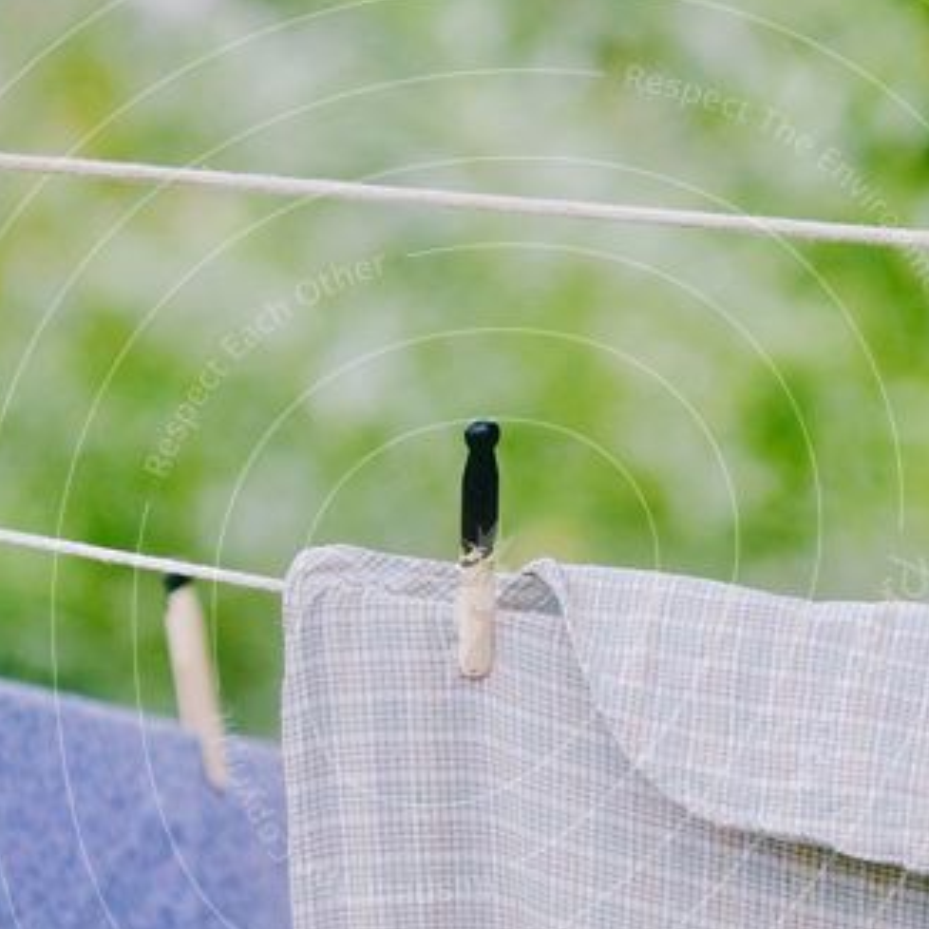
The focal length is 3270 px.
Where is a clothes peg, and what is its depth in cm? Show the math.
Pixel: (477, 551)
Endpoints: (474, 679), (483, 423)
Apparent span = sqrt((483 - 474)^2 + (679 - 423)^2) = 256 px
Physical span ≈ 10.2 cm
Distance = focal length * physical span / apparent span = 3270 * 10.2 / 256 = 130.3 cm
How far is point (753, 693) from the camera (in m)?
1.287
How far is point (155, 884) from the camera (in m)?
1.839
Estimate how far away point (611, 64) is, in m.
2.161
